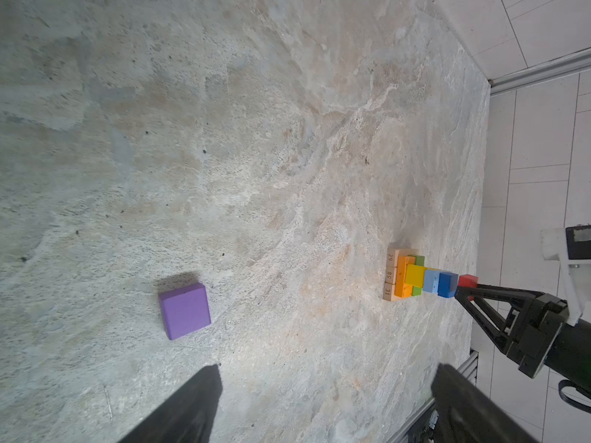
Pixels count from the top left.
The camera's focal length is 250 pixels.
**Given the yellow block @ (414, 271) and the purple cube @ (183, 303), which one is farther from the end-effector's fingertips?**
the yellow block

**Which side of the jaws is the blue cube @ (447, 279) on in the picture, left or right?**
right

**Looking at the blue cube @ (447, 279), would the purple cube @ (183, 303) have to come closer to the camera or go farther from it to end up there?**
farther

